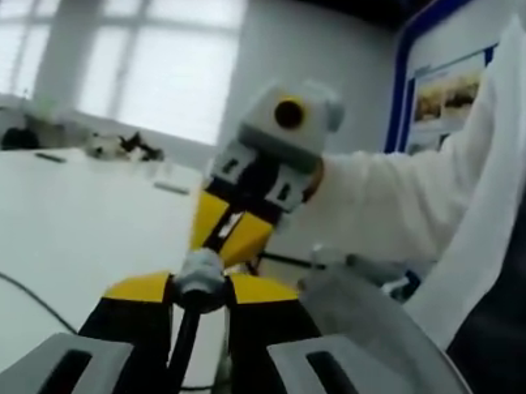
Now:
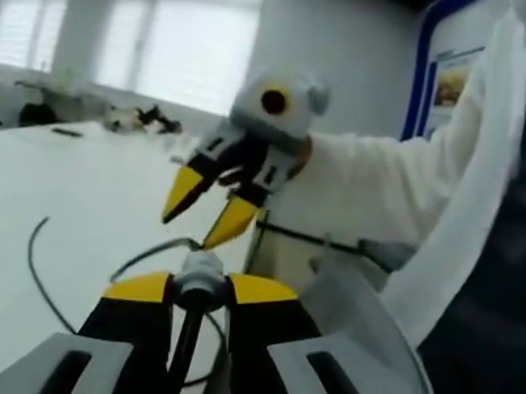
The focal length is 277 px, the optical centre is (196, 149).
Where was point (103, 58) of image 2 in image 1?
[85, 85]
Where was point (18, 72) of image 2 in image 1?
[1, 97]
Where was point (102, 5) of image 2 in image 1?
[84, 33]
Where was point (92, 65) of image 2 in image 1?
[73, 93]
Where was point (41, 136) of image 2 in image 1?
[24, 160]
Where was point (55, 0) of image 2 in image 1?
[38, 26]
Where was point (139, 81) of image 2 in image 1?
[120, 109]
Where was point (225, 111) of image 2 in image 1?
[207, 138]
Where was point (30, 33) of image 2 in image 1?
[13, 59]
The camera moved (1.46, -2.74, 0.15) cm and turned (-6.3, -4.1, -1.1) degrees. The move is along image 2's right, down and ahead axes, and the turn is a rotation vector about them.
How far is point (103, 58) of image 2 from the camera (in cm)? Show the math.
Same point in image 1: (85, 85)
Lens distortion: too large to triangulate
Depth ≈ 271.0 cm
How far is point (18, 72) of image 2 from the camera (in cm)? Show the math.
Same point in image 1: (1, 97)
Lens distortion: too large to triangulate
Depth ≈ 302.6 cm
